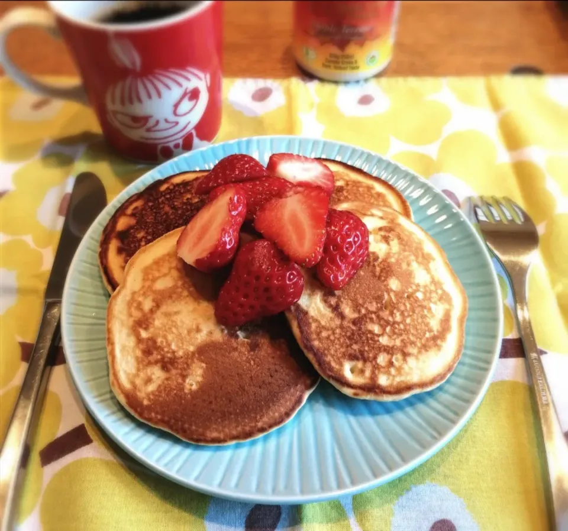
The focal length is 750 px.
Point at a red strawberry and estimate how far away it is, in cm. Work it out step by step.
Location: (258, 284)
Edges: (218, 321), (287, 258)
Size in the image = sqrt((287 - 218)^2 + (321 - 258)^2) = 93 px
Physical size ≈ 4.3 cm
Distance from the camera = focal length * physical size / size in the image = 750 * 4.3 / 93 = 34.7 cm
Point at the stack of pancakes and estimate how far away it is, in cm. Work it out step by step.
Location: (264, 355)
Edges: (107, 331), (465, 307)
Size in the image = sqrt((465 - 107)^2 + (331 - 307)^2) = 359 px
Physical size ≈ 17.4 cm
Distance from the camera = focal length * physical size / size in the image = 750 * 17.4 / 359 = 36.4 cm
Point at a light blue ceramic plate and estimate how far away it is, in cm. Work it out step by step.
Location: (328, 414)
Edges: (79, 390), (499, 343)
Size in the image = sqrt((499 - 79)^2 + (390 - 343)^2) = 423 px
Physical size ≈ 19.7 cm
Distance from the camera = focal length * physical size / size in the image = 750 * 19.7 / 423 = 34.9 cm
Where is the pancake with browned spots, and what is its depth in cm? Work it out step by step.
Location: (197, 355)
Edges: (115, 291), (284, 422)
Size in the image = sqrt((284 - 115)^2 + (422 - 291)^2) = 214 px
Physical size ≈ 10.1 cm
Distance from the camera = focal length * physical size / size in the image = 750 * 10.1 / 214 = 35.4 cm
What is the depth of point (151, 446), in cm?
33.7
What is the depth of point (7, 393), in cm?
37.3
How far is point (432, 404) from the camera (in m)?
0.351
